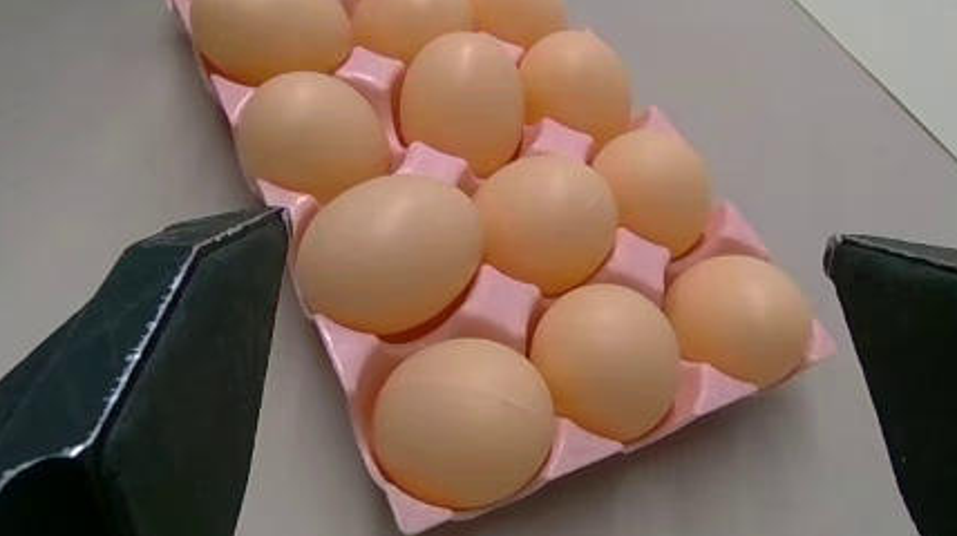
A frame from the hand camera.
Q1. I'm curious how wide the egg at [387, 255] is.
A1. Close to 4.2 cm.

